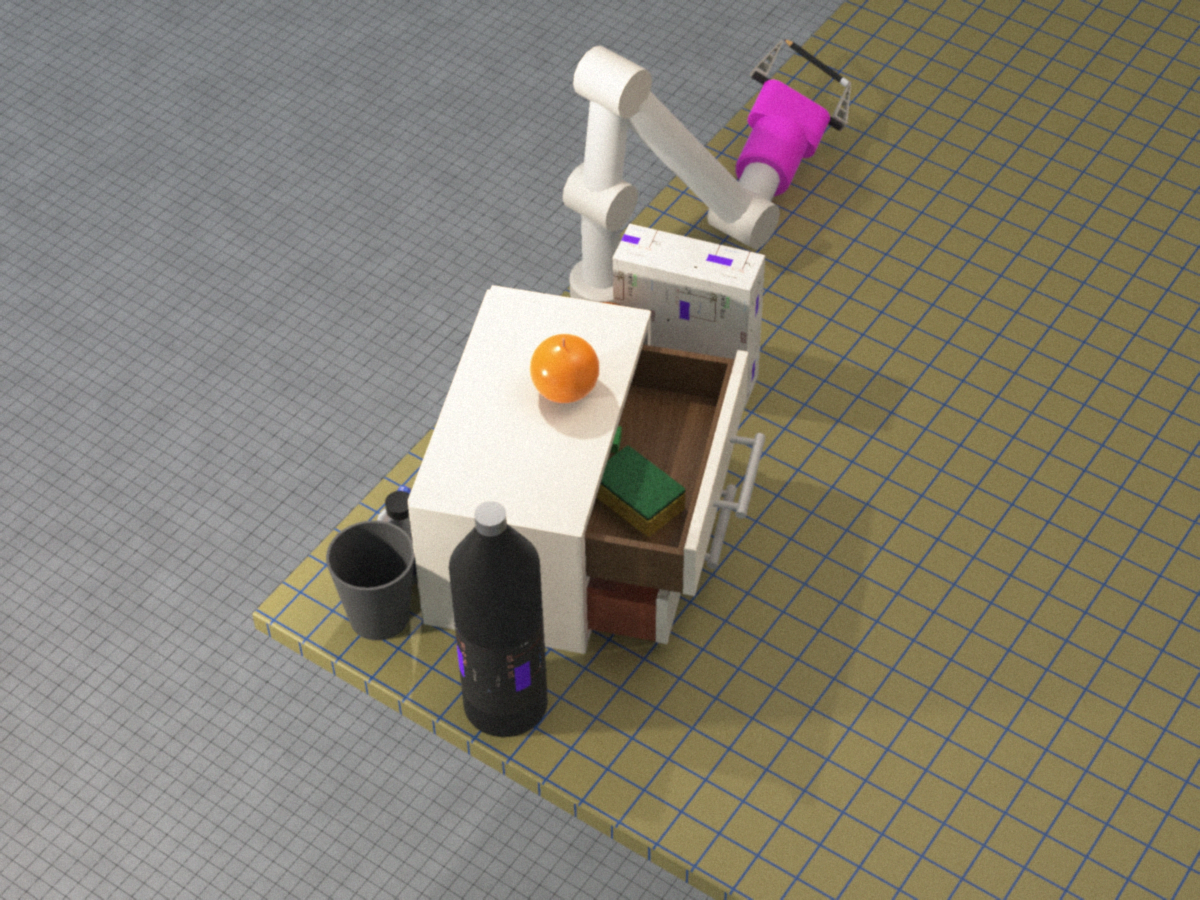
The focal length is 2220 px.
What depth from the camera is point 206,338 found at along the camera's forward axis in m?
3.771

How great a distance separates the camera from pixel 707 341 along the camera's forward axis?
2.498m

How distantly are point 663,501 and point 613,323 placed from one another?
0.216m

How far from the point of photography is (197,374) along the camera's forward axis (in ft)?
12.194

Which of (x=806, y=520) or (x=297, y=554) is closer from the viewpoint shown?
(x=806, y=520)

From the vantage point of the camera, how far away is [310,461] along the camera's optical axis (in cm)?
358.8

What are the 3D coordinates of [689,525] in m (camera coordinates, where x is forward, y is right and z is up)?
(2.239, 0.090, -0.076)

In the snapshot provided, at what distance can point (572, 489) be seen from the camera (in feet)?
7.327

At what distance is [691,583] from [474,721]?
266 millimetres

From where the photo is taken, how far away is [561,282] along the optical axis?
3846 mm

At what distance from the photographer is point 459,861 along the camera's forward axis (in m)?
3.105

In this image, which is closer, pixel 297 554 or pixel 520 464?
pixel 520 464

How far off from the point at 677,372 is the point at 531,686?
40.1 cm

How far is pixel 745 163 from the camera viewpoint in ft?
8.854

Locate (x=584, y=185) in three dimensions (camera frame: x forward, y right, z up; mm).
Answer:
(2542, -18, 303)

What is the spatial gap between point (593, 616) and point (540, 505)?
16.9 centimetres

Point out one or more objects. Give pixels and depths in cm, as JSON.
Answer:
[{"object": "sponge", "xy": [640, 491], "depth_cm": 230.2}, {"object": "box", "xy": [693, 293], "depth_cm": 244.8}]

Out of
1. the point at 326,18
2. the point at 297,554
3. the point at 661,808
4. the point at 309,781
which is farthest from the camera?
the point at 326,18
